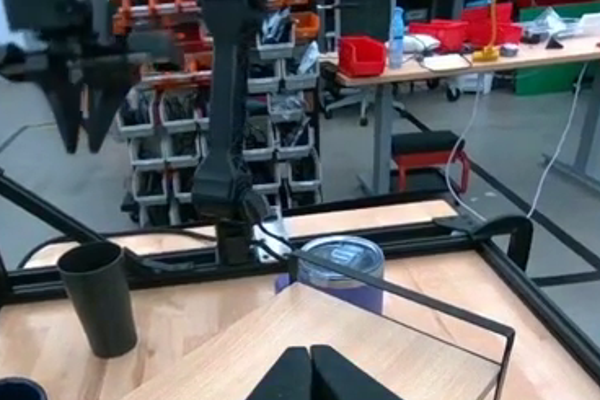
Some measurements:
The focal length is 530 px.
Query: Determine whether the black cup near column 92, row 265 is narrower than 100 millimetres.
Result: Yep.
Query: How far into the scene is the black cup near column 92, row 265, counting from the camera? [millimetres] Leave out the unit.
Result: 638
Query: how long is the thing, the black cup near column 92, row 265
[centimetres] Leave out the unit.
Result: 14.0
